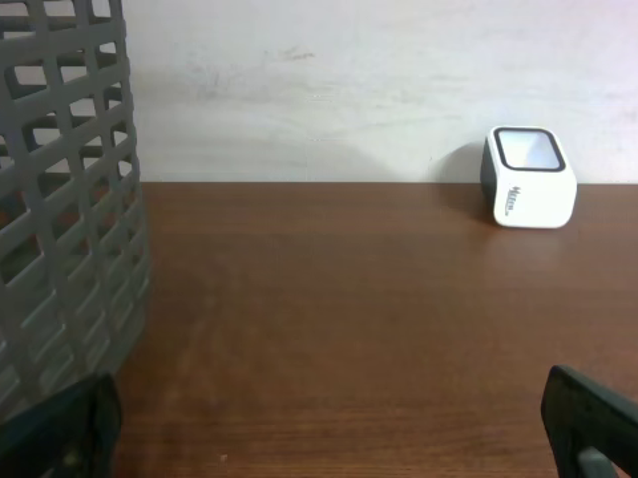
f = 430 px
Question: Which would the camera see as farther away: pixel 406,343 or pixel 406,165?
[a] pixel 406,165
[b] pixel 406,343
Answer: a

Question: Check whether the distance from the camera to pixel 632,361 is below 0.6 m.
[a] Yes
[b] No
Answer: a

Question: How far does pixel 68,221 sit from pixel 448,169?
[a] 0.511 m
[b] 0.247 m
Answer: a

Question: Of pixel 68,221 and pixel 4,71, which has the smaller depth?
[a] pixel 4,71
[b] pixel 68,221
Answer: a

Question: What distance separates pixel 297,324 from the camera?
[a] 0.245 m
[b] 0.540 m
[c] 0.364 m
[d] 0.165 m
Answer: c

